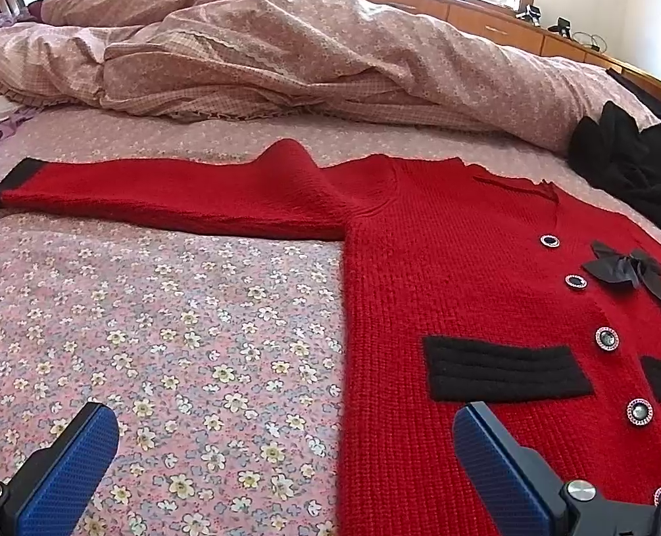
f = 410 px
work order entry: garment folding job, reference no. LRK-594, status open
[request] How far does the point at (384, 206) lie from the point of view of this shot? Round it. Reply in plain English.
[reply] Its depth is about 36 cm.
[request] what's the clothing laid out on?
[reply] a bed with a floral sheet
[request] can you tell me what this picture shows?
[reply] a red knitted cardigan with black trim, round buttons and a bow is spread out on a flowery bed, with rumpled pink bedding behind it and two blue-padded gripper fingers in front.
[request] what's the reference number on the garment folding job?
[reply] the reference number is LRK-594.
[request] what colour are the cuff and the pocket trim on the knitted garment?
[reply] they're black.
